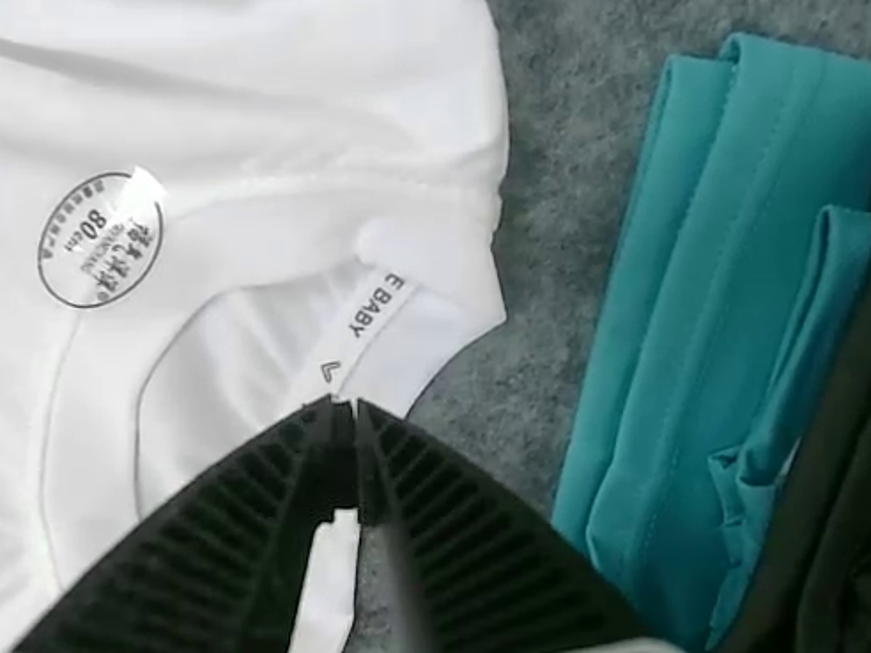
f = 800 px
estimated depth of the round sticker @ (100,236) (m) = 0.166
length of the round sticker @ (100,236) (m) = 0.034
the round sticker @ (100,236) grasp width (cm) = 2.2
